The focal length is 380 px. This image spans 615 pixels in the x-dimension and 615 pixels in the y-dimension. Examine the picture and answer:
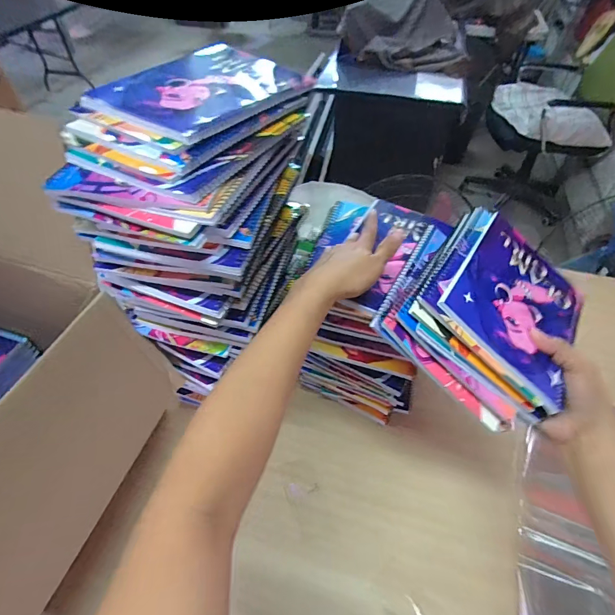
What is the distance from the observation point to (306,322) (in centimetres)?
34.0

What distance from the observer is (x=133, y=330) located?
0.47 meters

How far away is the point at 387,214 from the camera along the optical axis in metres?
0.55

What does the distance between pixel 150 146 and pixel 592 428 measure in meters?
0.46

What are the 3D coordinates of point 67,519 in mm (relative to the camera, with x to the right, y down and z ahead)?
(-249, 220, 399)

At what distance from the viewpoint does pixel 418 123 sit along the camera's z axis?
86.10 inches

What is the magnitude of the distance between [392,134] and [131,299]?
2.21m

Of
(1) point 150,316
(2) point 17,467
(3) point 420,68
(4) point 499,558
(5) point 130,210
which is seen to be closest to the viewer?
(5) point 130,210

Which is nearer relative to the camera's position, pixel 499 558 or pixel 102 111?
pixel 102 111

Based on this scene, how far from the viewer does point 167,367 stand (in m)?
0.51

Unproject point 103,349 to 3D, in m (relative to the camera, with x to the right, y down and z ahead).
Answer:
(-0.230, 0.047, 0.432)

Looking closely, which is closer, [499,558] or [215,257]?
[215,257]

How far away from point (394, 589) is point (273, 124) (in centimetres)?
57.9

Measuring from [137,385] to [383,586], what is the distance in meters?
0.41

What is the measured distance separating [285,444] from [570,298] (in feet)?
1.47

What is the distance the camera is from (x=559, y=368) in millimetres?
370

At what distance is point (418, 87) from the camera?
211.9 centimetres

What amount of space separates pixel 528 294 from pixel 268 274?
0.960 ft

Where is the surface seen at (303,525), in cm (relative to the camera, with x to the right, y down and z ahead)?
(-0.6, 30.9, 54.5)

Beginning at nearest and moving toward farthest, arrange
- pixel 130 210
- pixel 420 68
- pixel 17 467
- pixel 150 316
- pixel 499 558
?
1. pixel 130 210
2. pixel 17 467
3. pixel 150 316
4. pixel 499 558
5. pixel 420 68

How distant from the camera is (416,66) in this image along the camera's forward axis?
218.1 centimetres

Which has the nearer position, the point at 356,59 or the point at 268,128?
the point at 268,128

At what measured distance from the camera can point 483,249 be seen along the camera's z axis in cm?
42.0
